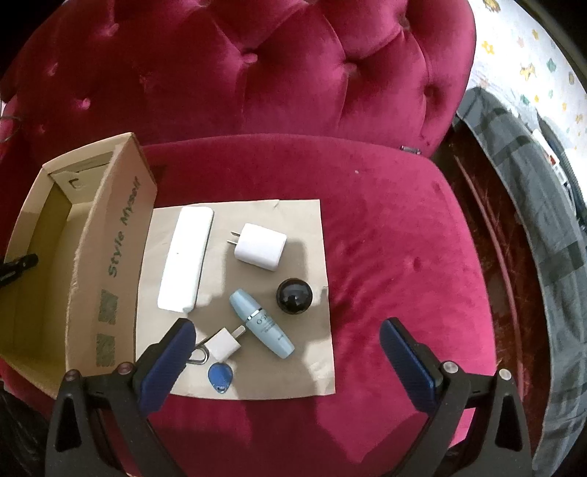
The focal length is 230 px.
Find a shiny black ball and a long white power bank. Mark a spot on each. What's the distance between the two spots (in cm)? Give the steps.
Shiny black ball: at (294, 294), depth ≈ 22.3 cm
Long white power bank: at (178, 292), depth ≈ 23.0 cm
Difference in the image plane ≈ 12.9 cm
Depth difference = 23.0 - 22.3 = 0.7 cm
Total distance = √(difference in the image plane² + depth difference²) = √(12.9² + 0.7²) = 12.9 cm
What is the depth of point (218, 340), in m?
0.21
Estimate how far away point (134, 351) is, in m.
0.21
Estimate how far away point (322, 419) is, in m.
0.21
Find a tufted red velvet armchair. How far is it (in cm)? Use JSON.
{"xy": [374, 73], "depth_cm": 29.0}
